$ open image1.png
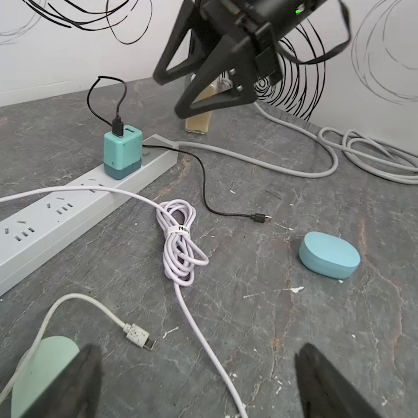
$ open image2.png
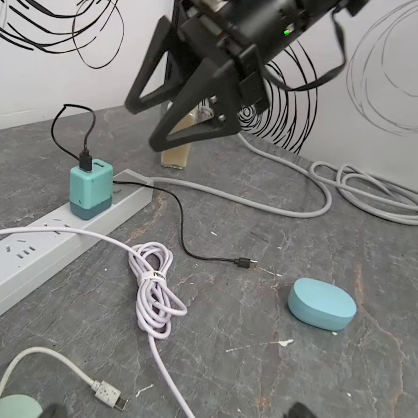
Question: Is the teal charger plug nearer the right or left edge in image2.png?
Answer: left

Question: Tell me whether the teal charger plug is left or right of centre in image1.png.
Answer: left

